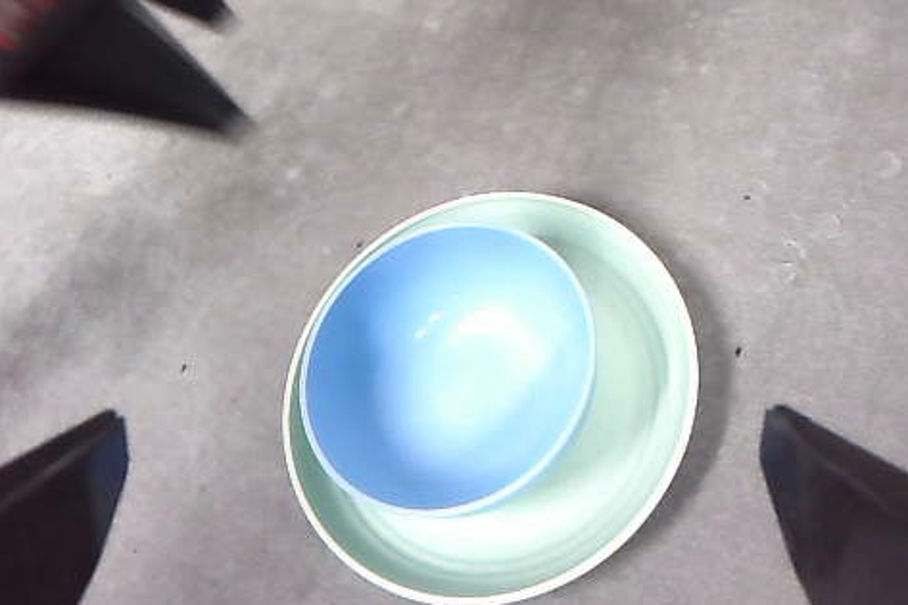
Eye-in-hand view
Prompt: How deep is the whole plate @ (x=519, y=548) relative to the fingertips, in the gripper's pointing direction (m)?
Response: 0.20 metres

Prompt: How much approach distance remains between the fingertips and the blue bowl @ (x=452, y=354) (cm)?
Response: 28 centimetres

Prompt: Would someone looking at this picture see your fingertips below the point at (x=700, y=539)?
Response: no

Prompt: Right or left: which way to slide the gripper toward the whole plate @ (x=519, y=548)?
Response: right

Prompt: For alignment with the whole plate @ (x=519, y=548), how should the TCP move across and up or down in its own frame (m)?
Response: 0.03 metres right; 0.20 metres down

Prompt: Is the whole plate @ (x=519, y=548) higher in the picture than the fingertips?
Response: no

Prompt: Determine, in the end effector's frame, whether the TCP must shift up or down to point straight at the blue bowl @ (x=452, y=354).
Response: down

